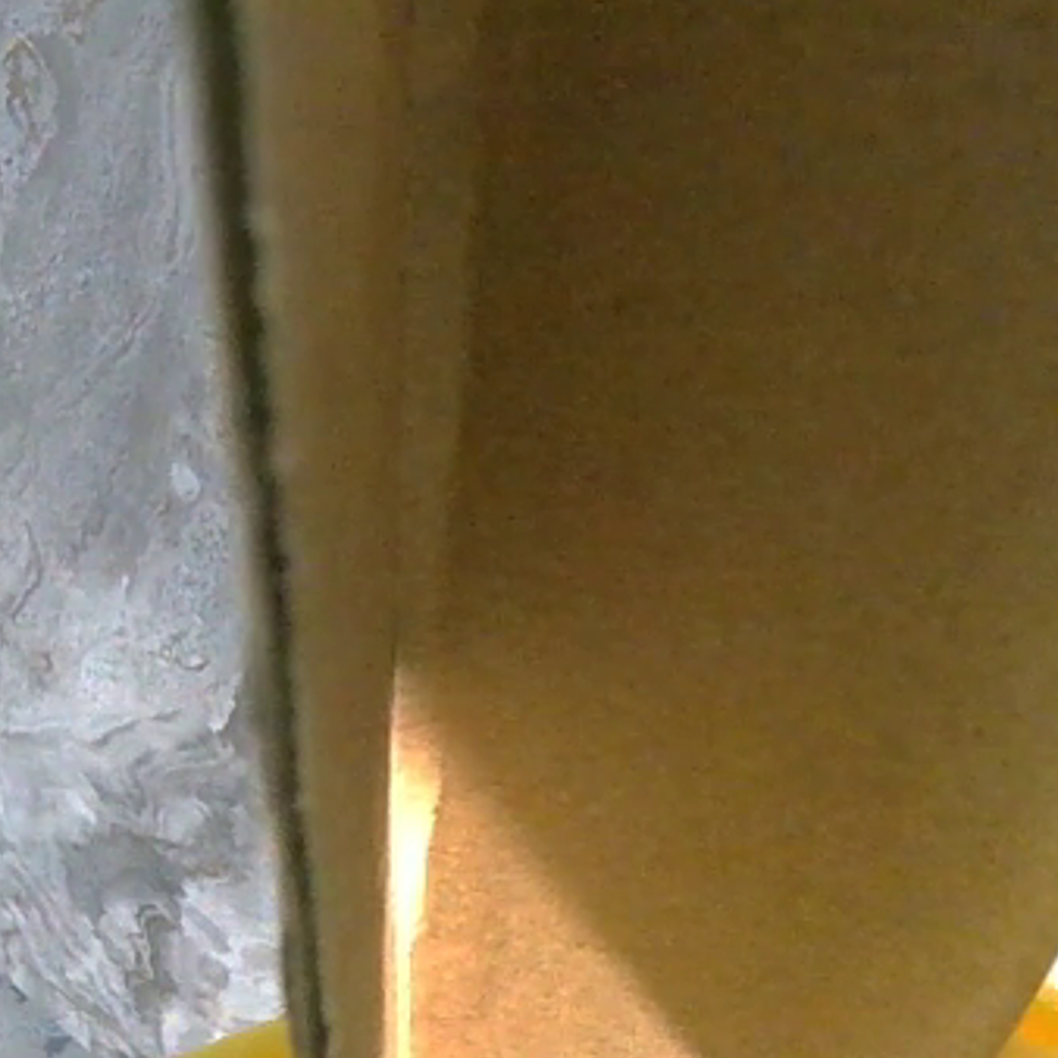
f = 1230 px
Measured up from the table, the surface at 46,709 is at 0 centimeters.
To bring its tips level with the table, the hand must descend 13 centimeters.
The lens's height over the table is 19 centimeters.
